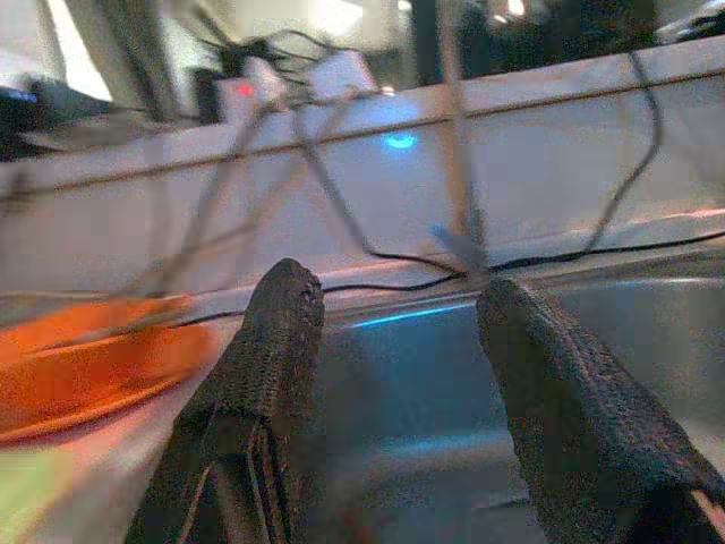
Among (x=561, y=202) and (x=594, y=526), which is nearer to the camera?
(x=594, y=526)

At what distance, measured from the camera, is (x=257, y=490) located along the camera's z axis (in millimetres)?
62

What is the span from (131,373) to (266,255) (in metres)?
0.22

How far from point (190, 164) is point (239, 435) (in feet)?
1.74

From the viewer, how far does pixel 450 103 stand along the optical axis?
507mm

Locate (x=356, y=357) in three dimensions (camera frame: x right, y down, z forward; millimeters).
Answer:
(-9, 87, 473)

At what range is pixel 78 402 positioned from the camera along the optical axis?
1.127ft

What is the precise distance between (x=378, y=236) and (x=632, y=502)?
0.49 m

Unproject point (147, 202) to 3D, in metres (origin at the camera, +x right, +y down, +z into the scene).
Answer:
(-0.256, -0.083, 0.541)

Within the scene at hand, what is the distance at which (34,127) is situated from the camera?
0.58 metres

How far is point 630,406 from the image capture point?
0.06 meters

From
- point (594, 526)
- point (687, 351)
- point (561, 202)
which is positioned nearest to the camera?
point (594, 526)

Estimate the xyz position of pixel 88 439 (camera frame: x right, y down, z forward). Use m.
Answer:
(-0.181, 0.109, 0.299)

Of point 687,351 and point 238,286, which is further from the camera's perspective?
point 238,286

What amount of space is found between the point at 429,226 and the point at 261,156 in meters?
0.21

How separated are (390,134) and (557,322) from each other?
47.3 centimetres

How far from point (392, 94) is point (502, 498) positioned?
0.44 meters

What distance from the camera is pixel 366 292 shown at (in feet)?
1.81

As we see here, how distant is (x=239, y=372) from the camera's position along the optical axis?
0.224 ft

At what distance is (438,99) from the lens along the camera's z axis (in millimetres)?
513

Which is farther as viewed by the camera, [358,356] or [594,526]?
[358,356]

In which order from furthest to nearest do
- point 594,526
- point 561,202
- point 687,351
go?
point 561,202 → point 687,351 → point 594,526

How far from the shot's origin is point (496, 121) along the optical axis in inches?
20.71
